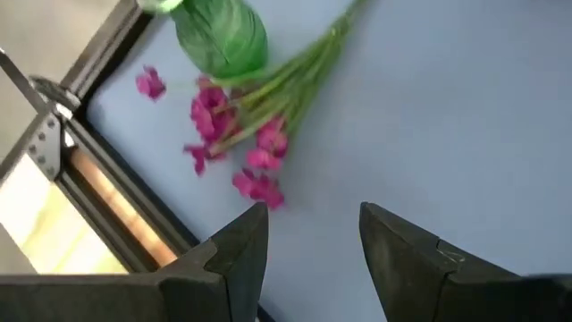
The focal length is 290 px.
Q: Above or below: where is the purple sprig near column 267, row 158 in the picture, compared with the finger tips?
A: Above
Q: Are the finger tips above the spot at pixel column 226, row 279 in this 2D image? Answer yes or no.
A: Yes
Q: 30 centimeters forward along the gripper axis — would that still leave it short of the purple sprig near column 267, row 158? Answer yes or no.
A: No
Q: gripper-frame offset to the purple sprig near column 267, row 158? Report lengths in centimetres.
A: 3.0 left, 3.0 down and 15.2 forward
